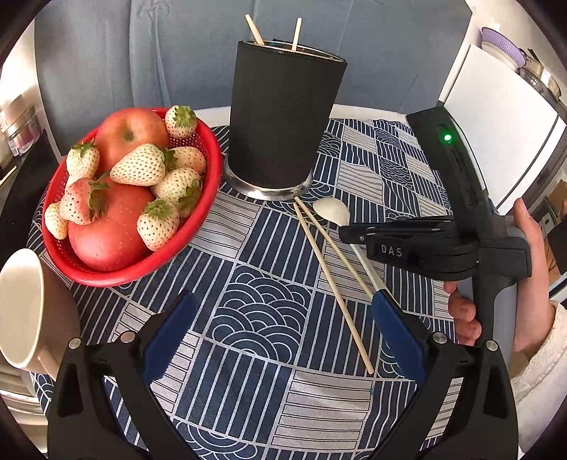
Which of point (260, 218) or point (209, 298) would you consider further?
point (260, 218)

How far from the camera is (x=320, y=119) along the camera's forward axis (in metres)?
0.19

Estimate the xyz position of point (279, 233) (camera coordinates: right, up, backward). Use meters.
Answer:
(-0.004, -0.003, -0.219)

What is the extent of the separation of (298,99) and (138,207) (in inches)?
5.84

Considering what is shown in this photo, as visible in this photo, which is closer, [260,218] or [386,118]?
[260,218]

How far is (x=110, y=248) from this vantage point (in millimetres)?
108

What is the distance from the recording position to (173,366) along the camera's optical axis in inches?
5.01

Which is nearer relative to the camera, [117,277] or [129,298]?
[117,277]

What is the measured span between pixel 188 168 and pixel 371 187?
0.839 feet

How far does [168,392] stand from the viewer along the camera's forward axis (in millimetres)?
113

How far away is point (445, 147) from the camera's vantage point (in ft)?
0.30

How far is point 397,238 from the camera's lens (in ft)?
0.40

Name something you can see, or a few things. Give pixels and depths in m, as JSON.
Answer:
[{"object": "red fruit basket", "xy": [196, 225], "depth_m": 0.133}, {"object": "holder", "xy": [283, 120], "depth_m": 0.174}, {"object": "chopsticks", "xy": [333, 283], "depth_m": 0.194}]

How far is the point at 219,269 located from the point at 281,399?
0.12m

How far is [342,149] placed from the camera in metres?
0.34

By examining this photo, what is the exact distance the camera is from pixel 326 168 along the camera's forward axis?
0.30 meters

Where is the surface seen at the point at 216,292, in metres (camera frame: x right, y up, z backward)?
(-0.055, -0.052, -0.172)

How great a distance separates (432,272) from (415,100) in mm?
769
